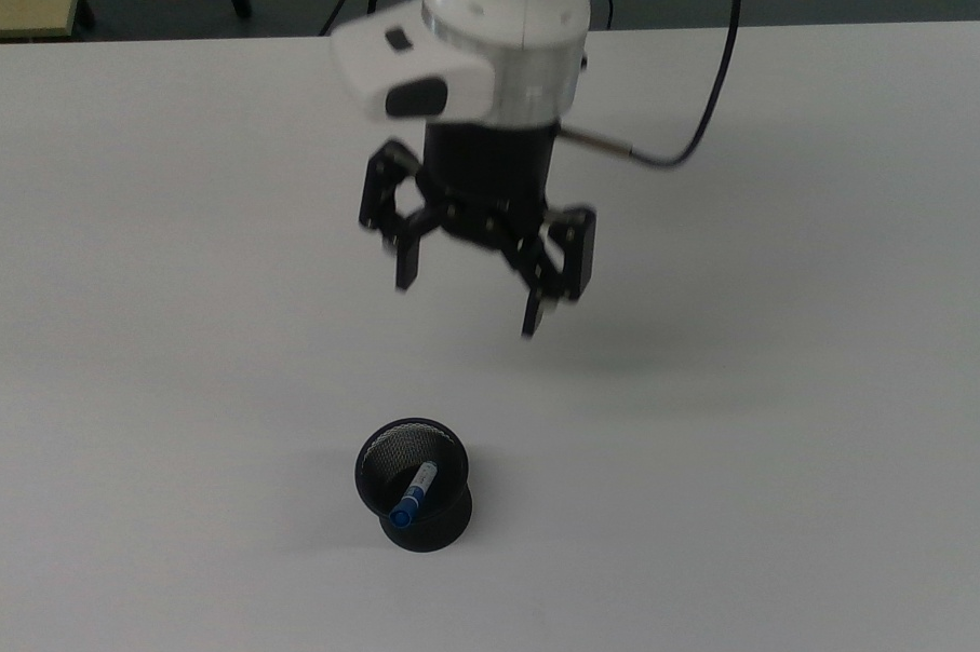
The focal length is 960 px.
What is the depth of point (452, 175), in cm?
54.1
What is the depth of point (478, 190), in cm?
54.3
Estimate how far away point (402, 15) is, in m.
0.495
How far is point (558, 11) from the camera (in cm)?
47.1
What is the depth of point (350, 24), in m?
0.495
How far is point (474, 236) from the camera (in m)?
0.599
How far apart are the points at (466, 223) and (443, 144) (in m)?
0.070
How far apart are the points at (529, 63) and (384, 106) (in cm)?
7.6
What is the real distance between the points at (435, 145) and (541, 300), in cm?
12.5
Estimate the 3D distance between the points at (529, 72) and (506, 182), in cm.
7.2
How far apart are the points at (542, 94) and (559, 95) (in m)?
0.012
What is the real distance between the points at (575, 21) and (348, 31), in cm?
11.6
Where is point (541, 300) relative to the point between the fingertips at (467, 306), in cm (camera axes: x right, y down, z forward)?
5.3, 0.0, -4.1
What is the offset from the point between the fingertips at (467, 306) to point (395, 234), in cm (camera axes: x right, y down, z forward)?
-4.1, -4.2, -3.9
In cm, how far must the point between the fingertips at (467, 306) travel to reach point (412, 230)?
7.3
